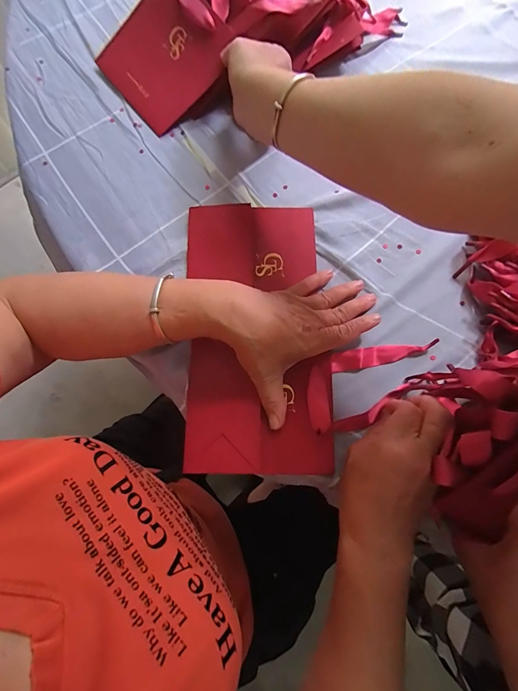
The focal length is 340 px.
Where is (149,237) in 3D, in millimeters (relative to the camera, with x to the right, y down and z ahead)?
(-122, -120, 377)

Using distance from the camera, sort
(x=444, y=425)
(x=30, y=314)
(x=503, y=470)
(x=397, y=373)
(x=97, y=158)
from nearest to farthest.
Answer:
(x=503, y=470) → (x=444, y=425) → (x=30, y=314) → (x=397, y=373) → (x=97, y=158)

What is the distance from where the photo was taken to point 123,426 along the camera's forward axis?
1.994 feet

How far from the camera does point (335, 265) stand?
374 mm

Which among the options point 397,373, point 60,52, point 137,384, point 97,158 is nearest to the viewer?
point 397,373

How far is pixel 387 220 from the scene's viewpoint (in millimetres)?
396

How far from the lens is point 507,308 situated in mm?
341

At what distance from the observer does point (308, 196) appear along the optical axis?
15.65 inches

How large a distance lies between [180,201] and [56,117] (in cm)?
20.1

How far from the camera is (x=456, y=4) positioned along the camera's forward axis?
522 millimetres

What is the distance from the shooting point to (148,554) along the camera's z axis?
0.254 meters

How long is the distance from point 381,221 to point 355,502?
303 millimetres

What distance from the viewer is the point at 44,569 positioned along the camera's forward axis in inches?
8.10

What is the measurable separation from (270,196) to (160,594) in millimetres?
394

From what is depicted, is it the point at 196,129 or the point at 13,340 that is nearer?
the point at 13,340

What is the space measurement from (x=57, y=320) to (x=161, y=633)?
0.249 m

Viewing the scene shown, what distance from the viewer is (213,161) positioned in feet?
1.344

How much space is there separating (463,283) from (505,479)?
22.3cm

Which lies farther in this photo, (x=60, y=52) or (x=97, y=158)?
(x=60, y=52)

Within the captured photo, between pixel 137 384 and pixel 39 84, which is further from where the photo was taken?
pixel 137 384

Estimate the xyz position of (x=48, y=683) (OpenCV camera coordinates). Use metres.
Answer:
(-0.107, 0.172, 0.173)

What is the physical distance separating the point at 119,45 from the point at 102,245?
0.920 feet

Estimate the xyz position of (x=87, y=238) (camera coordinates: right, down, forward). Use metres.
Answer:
(-0.184, -0.115, 0.364)
